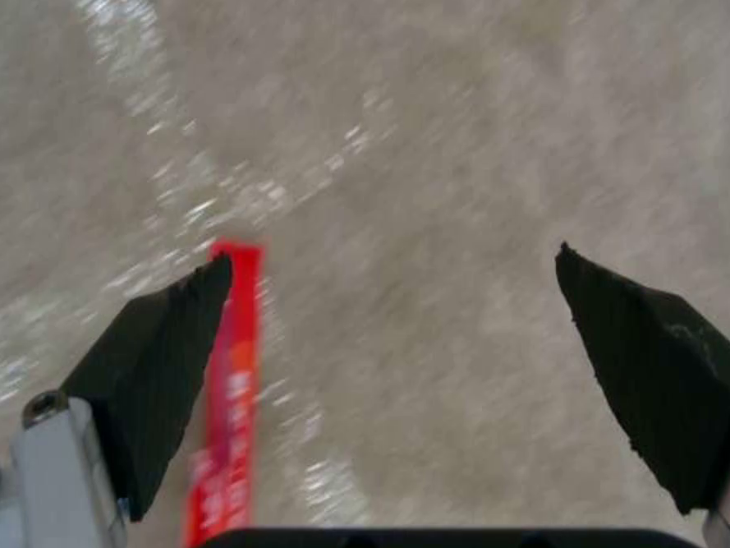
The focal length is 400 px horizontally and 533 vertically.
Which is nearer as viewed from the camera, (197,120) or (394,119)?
(197,120)

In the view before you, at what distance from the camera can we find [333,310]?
0.335 meters

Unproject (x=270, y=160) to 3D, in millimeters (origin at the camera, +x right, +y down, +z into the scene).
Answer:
(-77, -69, 325)

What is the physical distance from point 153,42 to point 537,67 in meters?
0.383

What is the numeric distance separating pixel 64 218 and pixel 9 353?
7.2cm

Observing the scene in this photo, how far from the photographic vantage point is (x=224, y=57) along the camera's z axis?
12.54 inches

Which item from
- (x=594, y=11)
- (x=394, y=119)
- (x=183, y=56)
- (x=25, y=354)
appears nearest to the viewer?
(x=25, y=354)

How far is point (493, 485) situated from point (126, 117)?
38.7 centimetres

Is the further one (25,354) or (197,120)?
(197,120)

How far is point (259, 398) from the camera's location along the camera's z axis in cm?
30.7

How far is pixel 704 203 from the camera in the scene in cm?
53.5

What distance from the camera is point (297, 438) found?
1.033 feet

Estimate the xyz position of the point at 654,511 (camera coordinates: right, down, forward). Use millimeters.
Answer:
(328, 201, 451)

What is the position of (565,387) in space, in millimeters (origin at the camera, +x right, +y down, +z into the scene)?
(210, 89, 419)

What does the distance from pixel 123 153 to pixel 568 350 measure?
0.434 m

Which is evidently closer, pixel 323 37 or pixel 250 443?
pixel 250 443

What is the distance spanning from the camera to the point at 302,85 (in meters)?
0.341

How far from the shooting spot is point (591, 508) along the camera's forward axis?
0.419m

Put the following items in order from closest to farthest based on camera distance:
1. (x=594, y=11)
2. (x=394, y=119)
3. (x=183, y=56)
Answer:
(x=183, y=56)
(x=394, y=119)
(x=594, y=11)

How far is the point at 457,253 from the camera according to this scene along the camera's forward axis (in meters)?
0.384

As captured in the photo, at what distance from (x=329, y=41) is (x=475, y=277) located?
0.700ft

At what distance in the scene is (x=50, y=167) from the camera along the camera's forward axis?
0.269 m

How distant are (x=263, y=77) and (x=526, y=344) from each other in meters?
0.313
